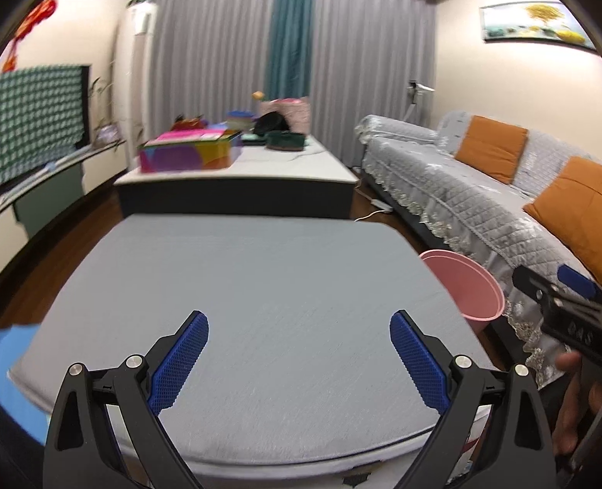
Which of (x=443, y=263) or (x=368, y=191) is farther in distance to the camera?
(x=368, y=191)

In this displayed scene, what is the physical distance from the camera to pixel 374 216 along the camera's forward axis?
1357 mm

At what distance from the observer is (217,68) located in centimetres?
168.2

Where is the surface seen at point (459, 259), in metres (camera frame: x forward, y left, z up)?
(0.533, -0.425, -0.039)

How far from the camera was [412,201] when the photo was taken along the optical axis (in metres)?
1.120

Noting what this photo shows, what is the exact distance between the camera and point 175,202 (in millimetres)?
491

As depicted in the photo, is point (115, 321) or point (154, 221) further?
point (154, 221)

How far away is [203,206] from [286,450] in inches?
19.29

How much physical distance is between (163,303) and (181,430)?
0.608ft

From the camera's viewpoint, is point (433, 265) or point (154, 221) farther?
point (433, 265)

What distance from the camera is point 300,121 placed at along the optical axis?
0.938m

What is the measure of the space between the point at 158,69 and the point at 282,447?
273.9cm

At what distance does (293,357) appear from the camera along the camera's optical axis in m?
0.251

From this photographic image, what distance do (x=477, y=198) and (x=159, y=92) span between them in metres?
2.641

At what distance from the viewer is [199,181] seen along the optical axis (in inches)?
18.63

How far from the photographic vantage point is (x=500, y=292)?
0.412 meters

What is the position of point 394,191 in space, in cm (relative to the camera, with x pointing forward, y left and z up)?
(130.9, -55.4, 31.3)

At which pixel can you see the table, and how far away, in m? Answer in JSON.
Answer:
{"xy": [261, 287], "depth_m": 0.345}
